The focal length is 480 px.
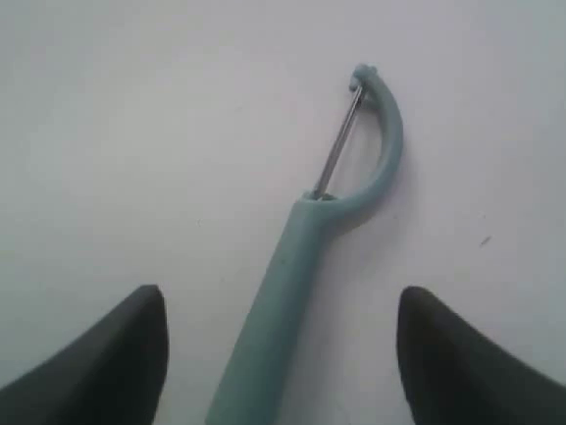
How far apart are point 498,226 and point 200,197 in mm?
130

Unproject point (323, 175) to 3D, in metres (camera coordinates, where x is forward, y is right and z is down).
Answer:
(0.212, 0.018, -0.016)

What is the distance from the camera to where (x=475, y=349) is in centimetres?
9.1

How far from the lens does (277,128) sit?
0.214m

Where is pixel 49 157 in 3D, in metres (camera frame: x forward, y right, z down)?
(0.205, -0.099, -0.023)

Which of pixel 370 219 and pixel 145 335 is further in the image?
pixel 370 219

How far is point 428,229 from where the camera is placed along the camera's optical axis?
212mm

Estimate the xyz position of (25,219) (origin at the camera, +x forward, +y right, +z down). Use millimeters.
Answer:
(201, -106, 3)

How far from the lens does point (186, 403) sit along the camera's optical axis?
7.68 inches

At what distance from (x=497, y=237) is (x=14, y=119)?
214 millimetres

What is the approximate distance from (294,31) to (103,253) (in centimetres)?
12.9

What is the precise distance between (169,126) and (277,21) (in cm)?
7.0

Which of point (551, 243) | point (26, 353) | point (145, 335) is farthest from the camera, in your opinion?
point (551, 243)

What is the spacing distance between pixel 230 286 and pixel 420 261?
0.082 m

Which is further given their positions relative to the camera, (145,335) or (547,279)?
(547,279)

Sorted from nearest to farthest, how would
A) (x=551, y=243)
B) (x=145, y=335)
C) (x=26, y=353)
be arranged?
(x=145, y=335) < (x=26, y=353) < (x=551, y=243)

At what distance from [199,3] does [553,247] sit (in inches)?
7.54

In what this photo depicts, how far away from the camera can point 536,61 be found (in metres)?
0.229

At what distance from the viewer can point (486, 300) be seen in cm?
20.8

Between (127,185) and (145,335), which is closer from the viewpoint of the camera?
(145,335)

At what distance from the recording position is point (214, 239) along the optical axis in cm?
20.5

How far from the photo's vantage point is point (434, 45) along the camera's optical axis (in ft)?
0.740

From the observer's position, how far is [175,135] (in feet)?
0.689
